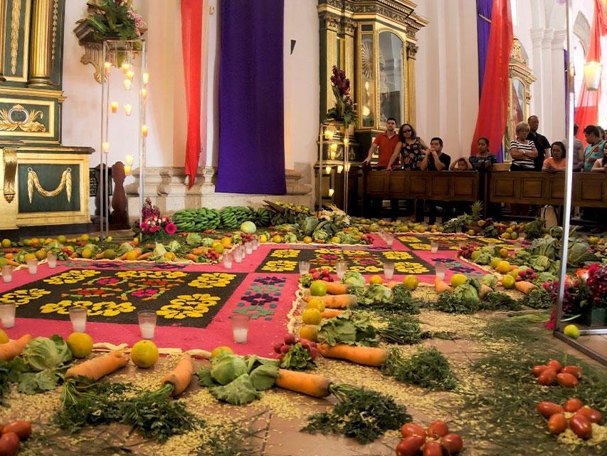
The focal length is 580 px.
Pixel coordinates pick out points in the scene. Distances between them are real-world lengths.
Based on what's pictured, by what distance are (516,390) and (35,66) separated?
271 inches

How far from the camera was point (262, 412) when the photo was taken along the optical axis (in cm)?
203

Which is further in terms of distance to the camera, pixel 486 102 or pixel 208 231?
pixel 486 102

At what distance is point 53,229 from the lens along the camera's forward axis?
6.97 meters

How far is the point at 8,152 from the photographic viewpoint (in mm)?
6411

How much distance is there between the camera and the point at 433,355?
246cm

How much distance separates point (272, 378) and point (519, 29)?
60.7ft

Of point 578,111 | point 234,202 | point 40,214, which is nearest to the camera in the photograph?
point 40,214

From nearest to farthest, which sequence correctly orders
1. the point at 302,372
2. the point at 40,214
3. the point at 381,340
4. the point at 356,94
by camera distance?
the point at 302,372, the point at 381,340, the point at 40,214, the point at 356,94

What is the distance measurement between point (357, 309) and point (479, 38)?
12.9m

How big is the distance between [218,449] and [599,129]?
818 cm

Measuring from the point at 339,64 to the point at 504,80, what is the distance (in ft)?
12.9

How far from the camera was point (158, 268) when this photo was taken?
16.0 ft

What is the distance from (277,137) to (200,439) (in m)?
8.15

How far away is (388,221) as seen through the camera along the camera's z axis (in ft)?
33.4

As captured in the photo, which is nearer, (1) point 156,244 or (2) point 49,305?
(2) point 49,305

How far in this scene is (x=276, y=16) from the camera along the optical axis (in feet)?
31.6

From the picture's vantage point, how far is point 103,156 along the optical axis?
8.16 m

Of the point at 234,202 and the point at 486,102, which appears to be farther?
the point at 486,102

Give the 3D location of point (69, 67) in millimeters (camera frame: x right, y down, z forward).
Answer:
(-3150, -2159, 7776)

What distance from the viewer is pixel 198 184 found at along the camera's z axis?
9040 millimetres

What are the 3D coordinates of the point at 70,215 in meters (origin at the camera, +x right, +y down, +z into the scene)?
(-2.87, -0.15, 7.12)

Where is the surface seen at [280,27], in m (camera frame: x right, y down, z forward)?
(-0.38, -3.35, 9.72)
